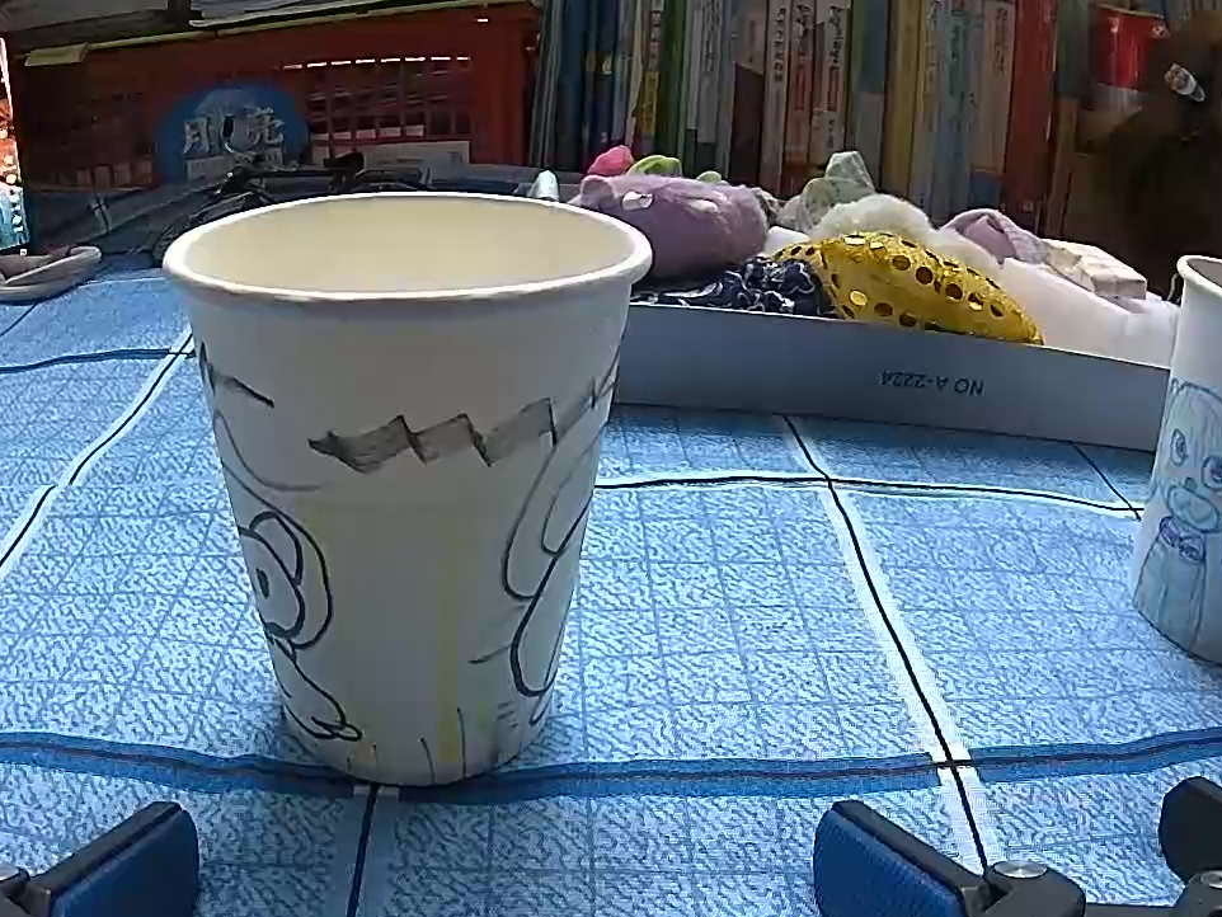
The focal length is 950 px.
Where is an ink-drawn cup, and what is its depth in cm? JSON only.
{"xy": [408, 487], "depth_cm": 12.9}
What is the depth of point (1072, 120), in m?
0.518
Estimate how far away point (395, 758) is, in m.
0.163
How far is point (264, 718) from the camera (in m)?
0.179
